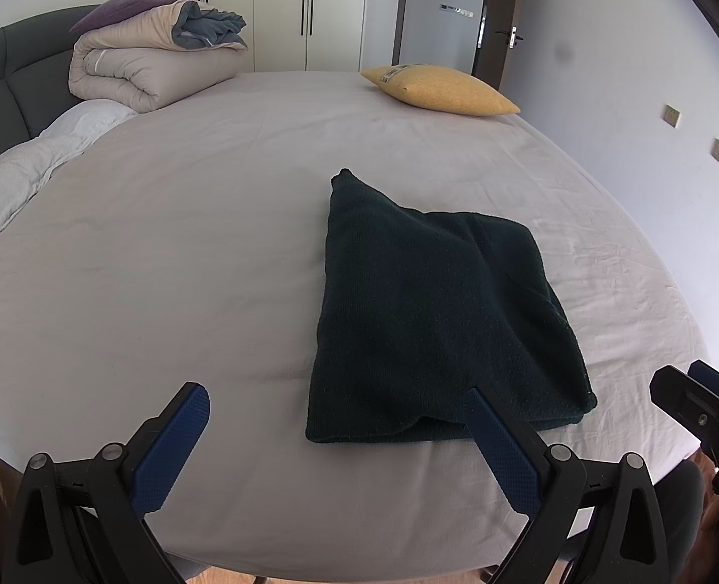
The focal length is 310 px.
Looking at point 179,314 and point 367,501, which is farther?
point 179,314

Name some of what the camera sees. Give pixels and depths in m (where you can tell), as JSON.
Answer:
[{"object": "yellow pillow", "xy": [445, 89], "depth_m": 0.881}, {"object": "white pillow", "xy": [9, 189]}, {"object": "dark green knitted garment", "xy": [436, 315]}, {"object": "bed", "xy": [169, 254], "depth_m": 0.374}]

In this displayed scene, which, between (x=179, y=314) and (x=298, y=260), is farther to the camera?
(x=298, y=260)

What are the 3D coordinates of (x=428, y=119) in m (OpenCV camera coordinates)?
(0.233, -0.559, 0.886)

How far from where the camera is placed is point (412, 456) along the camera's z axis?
0.240 m

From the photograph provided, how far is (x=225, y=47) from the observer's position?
39.70 inches

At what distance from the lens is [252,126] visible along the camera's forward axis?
0.718 m

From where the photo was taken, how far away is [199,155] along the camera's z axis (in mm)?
589

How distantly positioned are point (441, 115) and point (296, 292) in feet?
3.031

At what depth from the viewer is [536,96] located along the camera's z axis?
5.540 ft

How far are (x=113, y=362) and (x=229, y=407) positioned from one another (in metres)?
0.153

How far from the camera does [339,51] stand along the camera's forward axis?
6.096 ft

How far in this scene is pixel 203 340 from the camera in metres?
0.296

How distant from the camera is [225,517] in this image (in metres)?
0.183

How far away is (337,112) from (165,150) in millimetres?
510

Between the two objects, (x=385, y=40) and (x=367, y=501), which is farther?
(x=385, y=40)

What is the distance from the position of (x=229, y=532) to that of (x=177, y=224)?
42.7 cm

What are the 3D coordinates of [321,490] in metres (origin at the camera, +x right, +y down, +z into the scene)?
(-0.028, 0.159, 0.213)
